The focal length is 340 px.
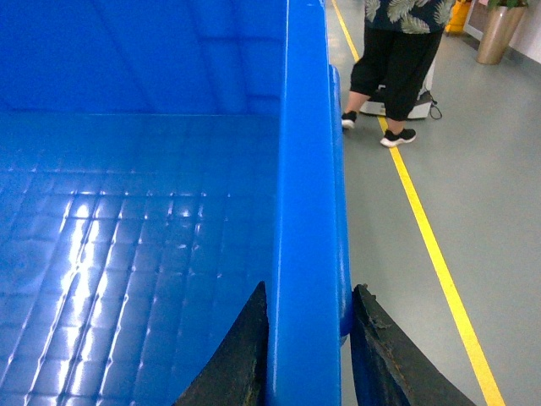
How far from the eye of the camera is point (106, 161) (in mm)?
290

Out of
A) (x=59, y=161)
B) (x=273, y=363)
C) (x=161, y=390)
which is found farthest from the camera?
(x=59, y=161)

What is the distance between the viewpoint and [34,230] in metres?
0.266

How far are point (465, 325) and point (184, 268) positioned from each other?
1256 millimetres

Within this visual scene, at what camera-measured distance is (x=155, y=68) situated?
271mm

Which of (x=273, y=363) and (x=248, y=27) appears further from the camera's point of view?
(x=248, y=27)

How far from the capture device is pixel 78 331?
0.227m

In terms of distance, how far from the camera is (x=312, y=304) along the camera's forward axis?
77 mm

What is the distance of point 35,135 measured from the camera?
1.025 ft

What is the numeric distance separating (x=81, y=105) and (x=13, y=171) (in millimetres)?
82

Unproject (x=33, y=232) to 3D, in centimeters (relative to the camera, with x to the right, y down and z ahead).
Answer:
(-19.1, 1.8, 26.5)

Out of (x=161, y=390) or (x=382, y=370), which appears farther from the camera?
(x=161, y=390)

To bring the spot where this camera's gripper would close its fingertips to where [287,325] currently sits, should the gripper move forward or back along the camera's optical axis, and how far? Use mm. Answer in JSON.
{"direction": "back", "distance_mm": 26}

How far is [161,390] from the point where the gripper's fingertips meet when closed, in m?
0.168

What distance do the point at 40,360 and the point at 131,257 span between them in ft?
0.274

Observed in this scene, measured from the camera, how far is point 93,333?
8.87 inches

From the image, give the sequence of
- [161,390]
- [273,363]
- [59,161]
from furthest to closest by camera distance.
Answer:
[59,161], [161,390], [273,363]

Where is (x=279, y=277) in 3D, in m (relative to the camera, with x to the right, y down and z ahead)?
(0.000, 0.015, 0.074)

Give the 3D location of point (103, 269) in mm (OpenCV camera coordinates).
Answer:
(-126, 43, 246)

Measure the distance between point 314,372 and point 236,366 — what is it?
0.017m

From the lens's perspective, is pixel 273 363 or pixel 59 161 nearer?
pixel 273 363

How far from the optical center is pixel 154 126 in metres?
0.302

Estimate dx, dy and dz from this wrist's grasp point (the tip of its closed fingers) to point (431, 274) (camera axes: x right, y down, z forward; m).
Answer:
(0.599, 0.233, 1.238)

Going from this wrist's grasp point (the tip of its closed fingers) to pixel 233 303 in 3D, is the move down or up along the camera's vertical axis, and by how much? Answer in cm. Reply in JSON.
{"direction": "down", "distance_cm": 4.2}

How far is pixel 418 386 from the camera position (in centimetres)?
6.4

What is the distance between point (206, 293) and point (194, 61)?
17.7 centimetres

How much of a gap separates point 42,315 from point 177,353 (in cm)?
9.9
